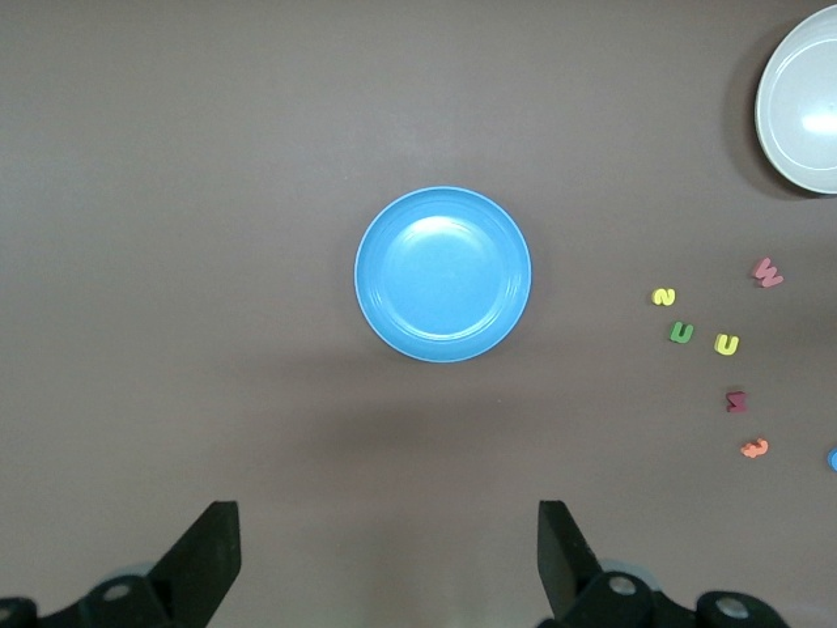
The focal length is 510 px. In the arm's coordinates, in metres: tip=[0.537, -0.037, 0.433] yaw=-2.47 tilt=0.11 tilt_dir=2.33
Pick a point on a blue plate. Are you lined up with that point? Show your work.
Blue plate: pixel (444, 274)
Going straight down, the gripper lands at: (410, 300)
Gap right in the image ~ 0.040 m
Gap up in the image ~ 0.029 m
Image right, in the arm's axes = (cos(yaw), sin(yaw)) = (cos(-2.47), sin(-2.47)) = (-0.783, -0.622)
Image up, in the arm's axes = (-sin(yaw), cos(yaw)) = (0.622, -0.783)
Move = gap right * image right + gap up * image up = 0.040 * (-0.783, -0.622) + 0.029 * (0.622, -0.783) = (-0.013, -0.048) m
New position = tip + move = (0.537, -0.037) + (-0.013, -0.048) = (0.524, -0.085) m
Distance to move = sqrt((-0.013)**2 + (-0.048)**2) = 0.050 m
Lined up (within 0.02 m)? 0.050 >= 0.02, so no
